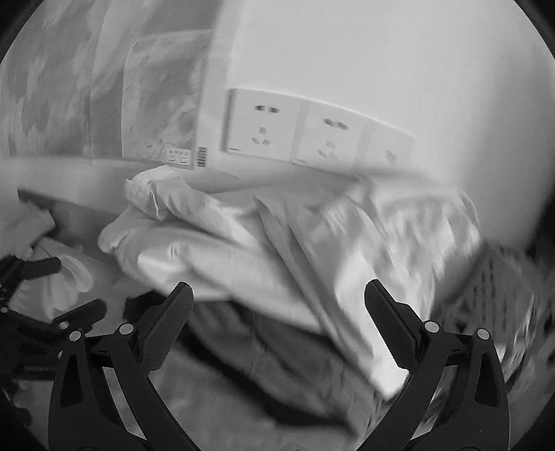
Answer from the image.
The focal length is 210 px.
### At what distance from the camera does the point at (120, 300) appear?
Roughly 215 millimeters

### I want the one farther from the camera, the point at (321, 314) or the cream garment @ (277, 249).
The cream garment @ (277, 249)

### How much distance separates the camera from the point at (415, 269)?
Roughly 189 millimeters

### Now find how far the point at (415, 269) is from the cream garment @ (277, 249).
Roughly 149 millimeters

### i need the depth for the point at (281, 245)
Roughly 195 millimeters

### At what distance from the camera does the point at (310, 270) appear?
Roughly 182 millimeters

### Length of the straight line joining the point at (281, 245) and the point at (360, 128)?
Roughly 163 millimeters

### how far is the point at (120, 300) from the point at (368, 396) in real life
Roughly 316 millimeters

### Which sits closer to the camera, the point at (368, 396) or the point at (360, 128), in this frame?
The point at (368, 396)

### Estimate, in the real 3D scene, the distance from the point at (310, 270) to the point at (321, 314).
Roughly 40 millimeters

